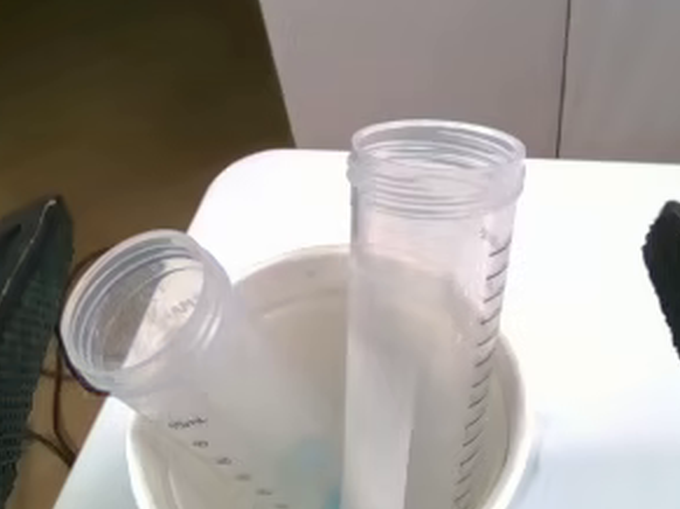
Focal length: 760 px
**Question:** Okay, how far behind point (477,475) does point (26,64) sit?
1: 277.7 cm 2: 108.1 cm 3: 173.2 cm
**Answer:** 3

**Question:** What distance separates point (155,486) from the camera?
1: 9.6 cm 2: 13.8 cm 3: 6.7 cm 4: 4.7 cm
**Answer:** 2

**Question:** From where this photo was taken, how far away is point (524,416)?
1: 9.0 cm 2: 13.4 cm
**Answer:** 2

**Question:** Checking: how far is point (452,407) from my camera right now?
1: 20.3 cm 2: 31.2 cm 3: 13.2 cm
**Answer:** 3

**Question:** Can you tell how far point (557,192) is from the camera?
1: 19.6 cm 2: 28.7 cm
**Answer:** 2

